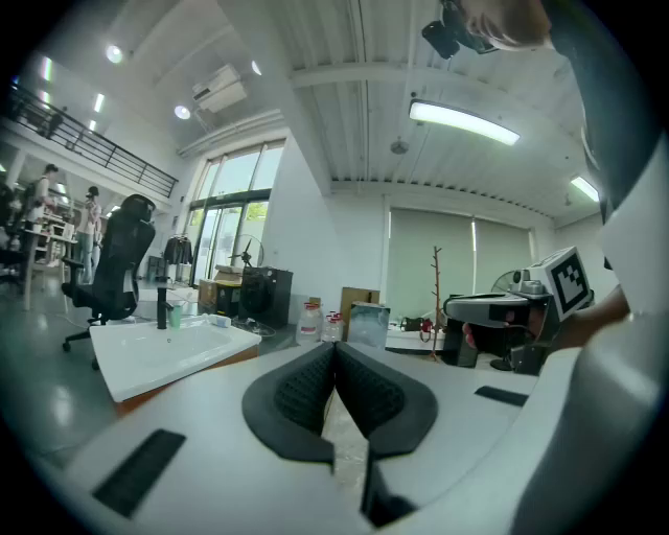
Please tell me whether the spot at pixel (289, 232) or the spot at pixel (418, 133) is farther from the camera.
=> the spot at pixel (289, 232)
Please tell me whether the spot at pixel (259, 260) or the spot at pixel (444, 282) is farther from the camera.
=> the spot at pixel (259, 260)
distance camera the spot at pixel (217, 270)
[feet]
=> 10.4 feet
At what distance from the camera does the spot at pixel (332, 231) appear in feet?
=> 9.6 feet
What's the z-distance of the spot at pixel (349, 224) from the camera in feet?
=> 9.5 feet
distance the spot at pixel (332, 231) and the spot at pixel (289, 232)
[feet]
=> 3.0 feet
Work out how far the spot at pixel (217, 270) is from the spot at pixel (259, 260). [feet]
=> 3.9 feet
